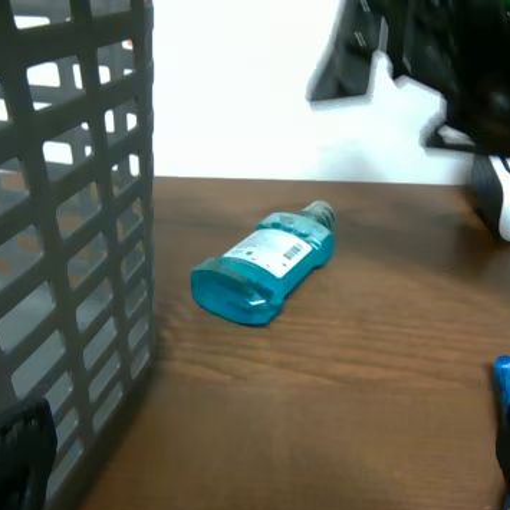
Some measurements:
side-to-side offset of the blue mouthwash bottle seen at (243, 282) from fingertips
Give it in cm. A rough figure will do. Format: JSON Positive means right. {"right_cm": -2}
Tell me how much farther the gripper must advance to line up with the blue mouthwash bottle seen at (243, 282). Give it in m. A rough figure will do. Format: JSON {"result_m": 0.24}
